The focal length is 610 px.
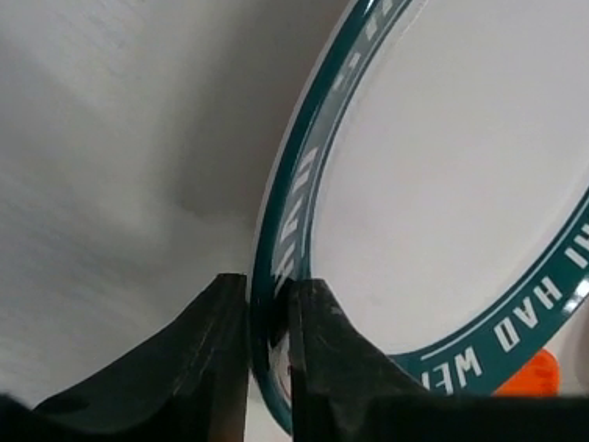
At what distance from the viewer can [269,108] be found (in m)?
0.144

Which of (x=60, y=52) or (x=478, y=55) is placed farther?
(x=478, y=55)

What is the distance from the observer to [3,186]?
12.0 centimetres

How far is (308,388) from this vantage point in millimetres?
79

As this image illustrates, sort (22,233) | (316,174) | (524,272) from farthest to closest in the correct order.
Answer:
1. (524,272)
2. (316,174)
3. (22,233)

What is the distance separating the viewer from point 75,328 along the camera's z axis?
0.482 feet

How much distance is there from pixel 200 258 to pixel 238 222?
0.043ft

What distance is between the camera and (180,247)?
15.1 centimetres

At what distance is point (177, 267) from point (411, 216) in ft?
0.242

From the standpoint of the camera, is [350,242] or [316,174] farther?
[350,242]

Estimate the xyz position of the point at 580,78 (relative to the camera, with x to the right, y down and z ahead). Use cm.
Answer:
(9.2, -4.6, 19.6)

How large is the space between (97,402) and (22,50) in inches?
2.73

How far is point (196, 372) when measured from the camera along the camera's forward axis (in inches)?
3.35

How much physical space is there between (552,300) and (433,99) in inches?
4.39

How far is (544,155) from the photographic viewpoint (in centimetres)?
20.8

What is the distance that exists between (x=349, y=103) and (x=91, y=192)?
6.4 cm

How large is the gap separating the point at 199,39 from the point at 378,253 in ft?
0.294

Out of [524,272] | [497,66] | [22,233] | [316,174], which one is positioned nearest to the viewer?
[22,233]

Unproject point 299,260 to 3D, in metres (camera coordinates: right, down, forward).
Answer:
(0.001, 0.010, 0.154)

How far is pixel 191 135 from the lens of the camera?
0.137 metres

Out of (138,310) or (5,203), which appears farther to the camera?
(138,310)

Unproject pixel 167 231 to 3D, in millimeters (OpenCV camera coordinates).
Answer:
(-30, 3, 147)

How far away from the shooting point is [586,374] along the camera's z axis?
0.354 metres
